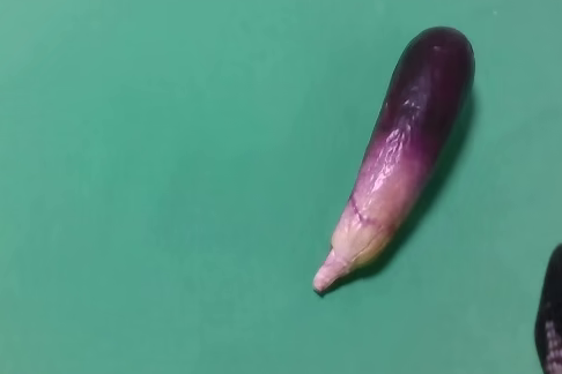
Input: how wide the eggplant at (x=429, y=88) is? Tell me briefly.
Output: About 3.4 centimetres.
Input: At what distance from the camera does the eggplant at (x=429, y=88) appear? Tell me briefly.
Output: Maybe 36.9 centimetres.
